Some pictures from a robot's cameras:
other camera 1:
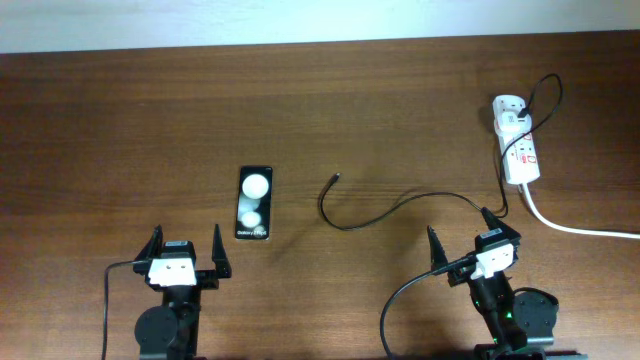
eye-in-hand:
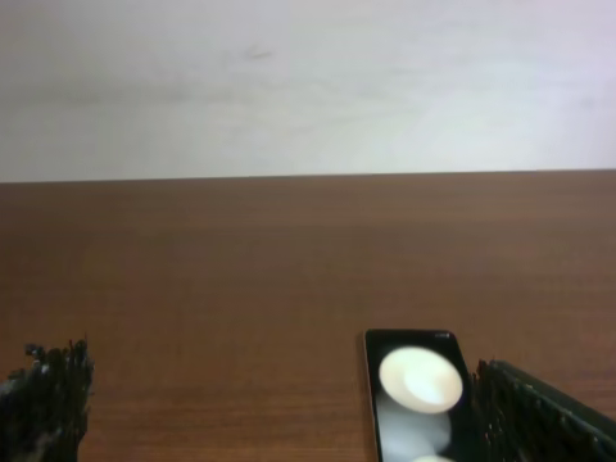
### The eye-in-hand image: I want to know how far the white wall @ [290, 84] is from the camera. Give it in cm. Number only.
56.0

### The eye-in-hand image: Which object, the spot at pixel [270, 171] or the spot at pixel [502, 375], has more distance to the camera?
spot at pixel [270, 171]

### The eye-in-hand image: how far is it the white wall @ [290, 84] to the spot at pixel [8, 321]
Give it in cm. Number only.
42.1

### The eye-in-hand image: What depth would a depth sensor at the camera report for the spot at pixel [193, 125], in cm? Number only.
58.3

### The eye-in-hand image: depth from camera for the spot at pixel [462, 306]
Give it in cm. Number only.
37.3

